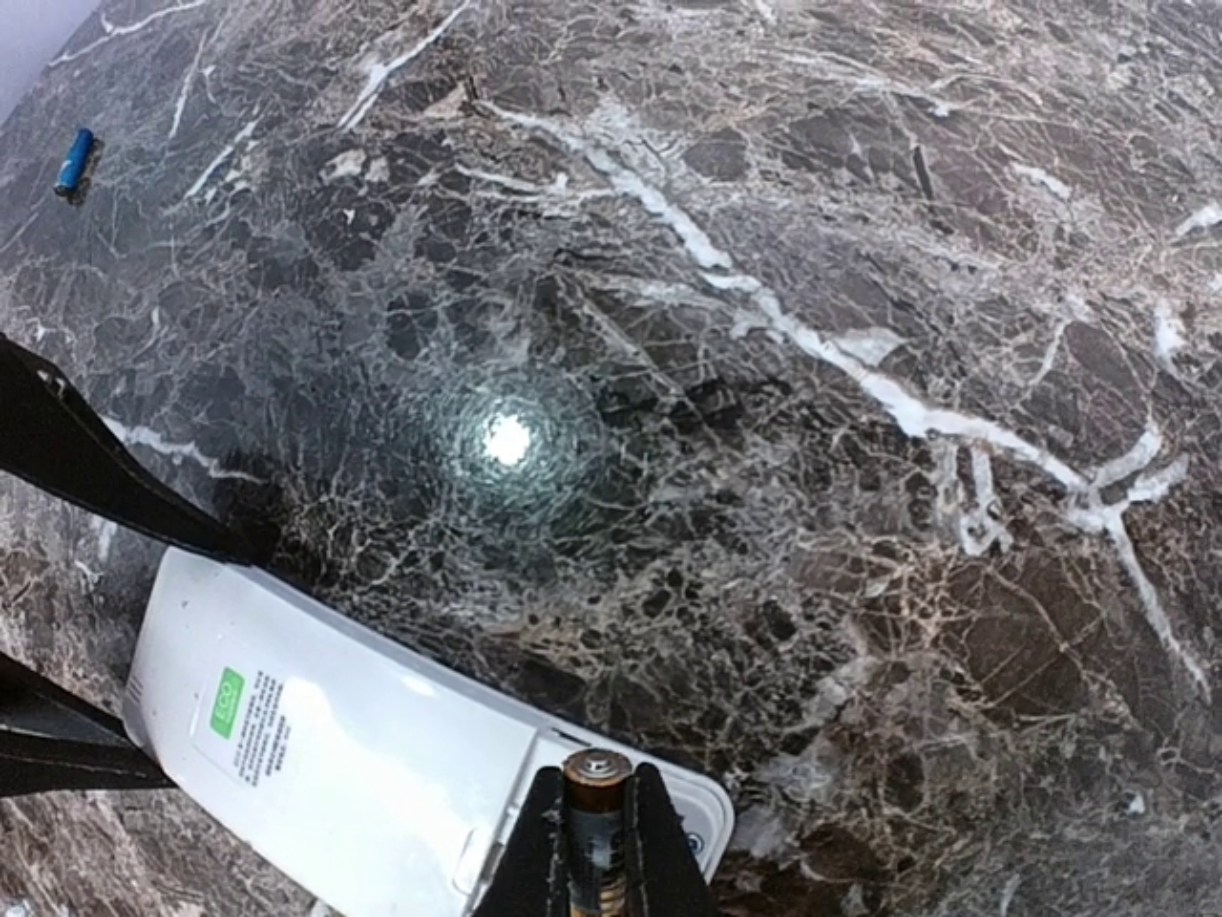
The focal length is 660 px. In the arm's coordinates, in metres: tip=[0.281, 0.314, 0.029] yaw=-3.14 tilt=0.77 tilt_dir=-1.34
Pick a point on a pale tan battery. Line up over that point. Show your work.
Pale tan battery: pixel (596, 772)
Where the gripper would land: (595, 792)
Offset right in the image ~ 0.003 m
Offset up in the image ~ 0.006 m
Image right, in the arm's axes = (cos(yaw), sin(yaw)) = (cos(-3.14), sin(-3.14)) = (-1.000, -0.002)
Image up, in the arm's axes = (-sin(yaw), cos(yaw)) = (0.002, -1.000)
Move = offset right * image right + offset up * image up = 0.003 * (-1.000, -0.002) + 0.006 * (0.002, -1.000) = (-0.003, -0.006) m
Goal = tip + move = (0.281, 0.314) + (-0.003, -0.006) = (0.278, 0.308) m
Length of the move = sqrt((-0.003)**2 + (-0.006)**2) = 0.007 m
Already lined up (within 0.02 m)? 0.007 < 0.02, so yes
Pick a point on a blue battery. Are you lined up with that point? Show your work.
Blue battery: pixel (83, 148)
Where the gripper would land: (595, 792)
Offset right in the image ~ -0.272 m
Offset up in the image ~ 0.243 m
Image right, in the arm's axes = (cos(yaw), sin(yaw)) = (cos(-3.14), sin(-3.14)) = (-1.000, -0.002)
Image up, in the arm's axes = (-sin(yaw), cos(yaw)) = (0.002, -1.000)
Move = offset right * image right + offset up * image up = -0.272 * (-1.000, -0.002) + 0.243 * (0.002, -1.000) = (0.272, -0.242) m
Goal = tip + move = (0.281, 0.314) + (0.272, -0.242) = (0.553, 0.072) m
Length of the move = sqrt(0.272**2 + (-0.242)**2) = 0.364 m
Lined up (within 0.02 m)? 0.364 >= 0.02, so no
